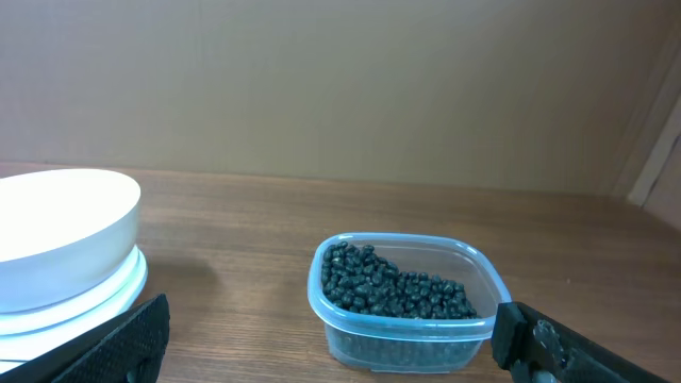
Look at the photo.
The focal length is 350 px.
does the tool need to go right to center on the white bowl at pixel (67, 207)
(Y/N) N.
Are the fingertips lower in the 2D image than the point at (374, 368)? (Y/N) N.
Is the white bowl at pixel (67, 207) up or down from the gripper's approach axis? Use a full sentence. In the gripper's frame, pointing straight at the white bowl at pixel (67, 207) requires the gripper to move down.
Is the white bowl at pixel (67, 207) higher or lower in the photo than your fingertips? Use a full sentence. The white bowl at pixel (67, 207) is higher in the photo.
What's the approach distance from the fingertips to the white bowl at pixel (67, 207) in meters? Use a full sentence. The forward distance from the fingertips along the approach axis to the white bowl at pixel (67, 207) is 0.252 m.
